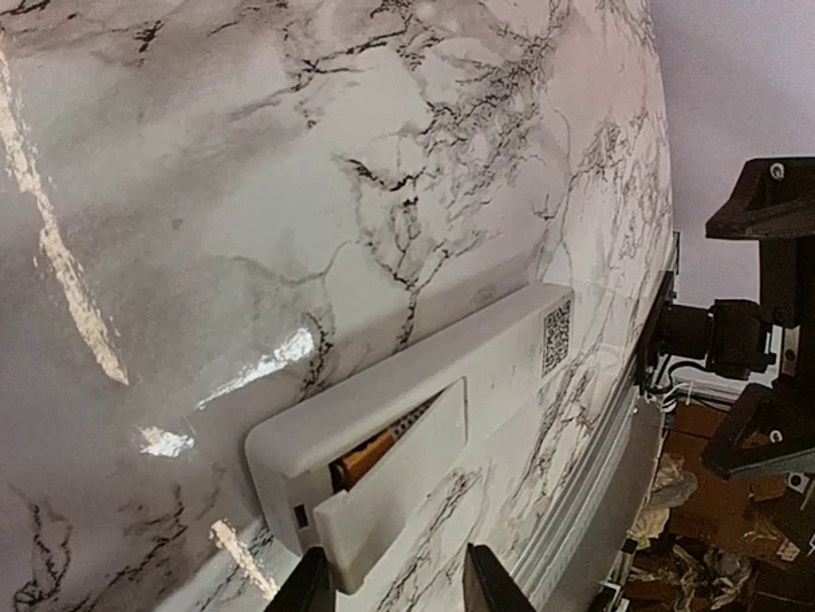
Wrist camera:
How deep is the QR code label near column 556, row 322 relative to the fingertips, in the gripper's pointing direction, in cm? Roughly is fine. 10 centimeters
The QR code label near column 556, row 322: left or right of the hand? right
